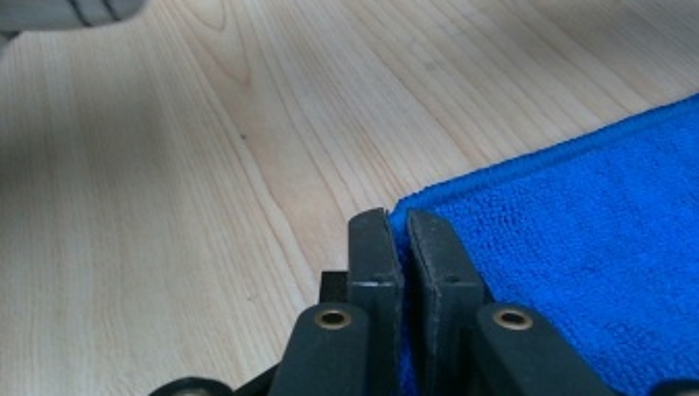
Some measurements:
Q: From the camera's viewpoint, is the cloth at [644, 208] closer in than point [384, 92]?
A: yes
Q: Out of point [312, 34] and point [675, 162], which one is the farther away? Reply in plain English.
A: I think point [312, 34].
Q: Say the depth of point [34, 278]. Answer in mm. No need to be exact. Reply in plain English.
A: Looks like 146 millimetres.
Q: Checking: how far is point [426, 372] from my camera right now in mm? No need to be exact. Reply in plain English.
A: 76 millimetres from the camera.
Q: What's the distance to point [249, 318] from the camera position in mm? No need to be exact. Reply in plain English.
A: 134 millimetres, roughly.
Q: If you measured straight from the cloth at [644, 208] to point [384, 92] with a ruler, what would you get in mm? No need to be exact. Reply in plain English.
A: Around 99 millimetres.
